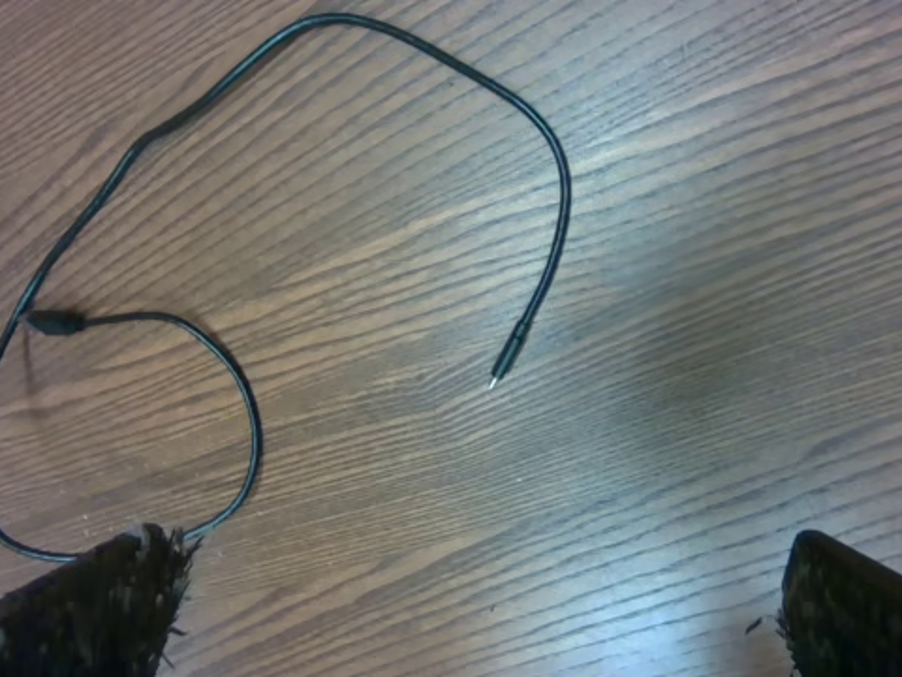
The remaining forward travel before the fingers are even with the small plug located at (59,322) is 10.1 inches.
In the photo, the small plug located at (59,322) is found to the left of the gripper.
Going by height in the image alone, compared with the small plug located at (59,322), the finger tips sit lower.
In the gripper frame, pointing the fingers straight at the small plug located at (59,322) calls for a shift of 10.2 inches left and 2.8 inches down.
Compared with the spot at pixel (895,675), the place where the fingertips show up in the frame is higher.
